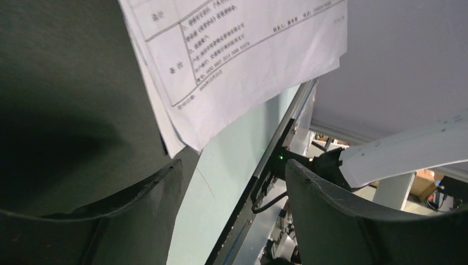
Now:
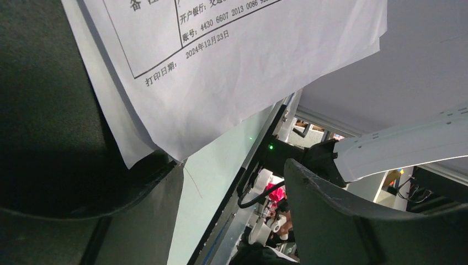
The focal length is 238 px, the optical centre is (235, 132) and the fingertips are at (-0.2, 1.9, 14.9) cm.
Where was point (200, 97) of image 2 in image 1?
[207, 112]
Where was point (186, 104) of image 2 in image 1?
[200, 117]
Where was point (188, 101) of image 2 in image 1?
[201, 115]
